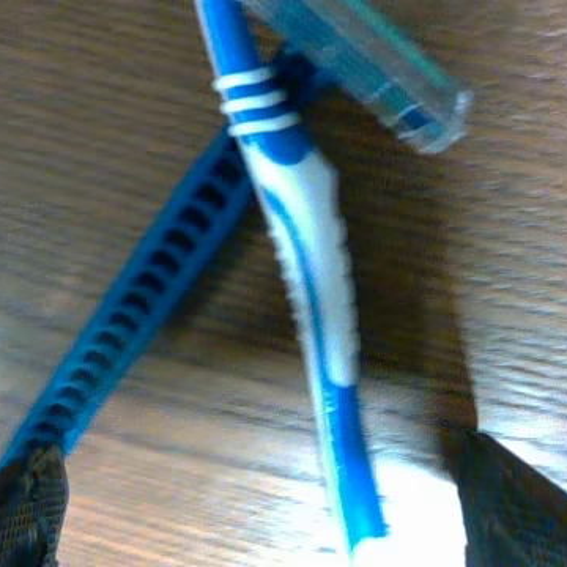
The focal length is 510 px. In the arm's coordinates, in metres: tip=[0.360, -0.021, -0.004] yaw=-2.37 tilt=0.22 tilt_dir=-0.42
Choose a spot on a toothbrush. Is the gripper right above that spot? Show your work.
Toothbrush: at (295, 175)
Where the gripper would land: (245, 445)
Offset right in the picture ≈ 0.008 m
Offset up in the picture ≈ 0.055 m
Picture right, in the arm's axes = (cos(yaw), sin(yaw)) = (cos(-2.37), sin(-2.37)) = (-0.717, -0.697)
Picture up, in the arm's axes = (-sin(yaw), cos(yaw)) = (0.697, -0.717)
Move = offset right × picture right + offset up × picture up = 0.008 × (-0.717, -0.697) + 0.055 × (0.697, -0.717) = (0.033, -0.045) m
New position = tip + move = (0.360, -0.021) + (0.033, -0.045) = (0.393, -0.066) m
Distance to move = √(0.033² + (-0.045)²) = 0.056 m
Lined up (within 0.02 m)? 0.056 ≥ 0.02, so no
